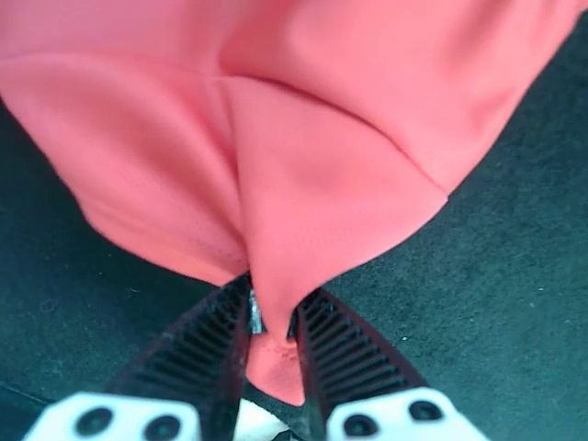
Measured from the camera, the surface at (147, 226) is 143 mm away.
The camera is separated from the surface at (408, 65) by 134 mm.
The distance separating the surface at (422, 84) and the surface at (360, 292) is roughly 94 mm.
Seen from the camera, the surface at (480, 401) lies at a depth of 211 mm.
The surface at (557, 398) and the surface at (147, 226) are 212 mm apart.
